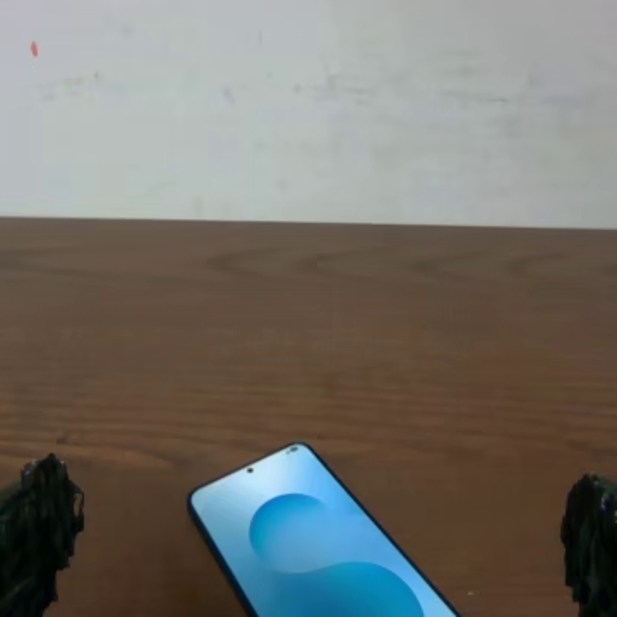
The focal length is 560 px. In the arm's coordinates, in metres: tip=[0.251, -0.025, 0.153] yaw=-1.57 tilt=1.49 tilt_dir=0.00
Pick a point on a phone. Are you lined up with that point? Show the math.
Phone: pixel (311, 559)
Spot straight below the gripper: below the picture
Error right in the picture: about 0.005 m
Error up in the picture: about 0.100 m
Picture right, in the arm's axes = (cos(yaw), sin(yaw)) = (cos(-1.57), sin(-1.57)) = (0.001, -1.000)
Picture up, in the arm's axes = (-sin(yaw), cos(yaw)) = (1.000, 0.001)
Move = error right * picture right + error up * picture up = 0.005 * (0.001, -1.000) + 0.100 * (1.000, 0.001) = (0.100, -0.005) m
New position = tip + move = (0.251, -0.025) + (0.100, -0.005) = (0.351, -0.030) m
Distance to move = sqrt(0.100^2 + (-0.005)^2) = 0.100 m
Lined up (within 0.02 m)? 0.100 >= 0.02, so no
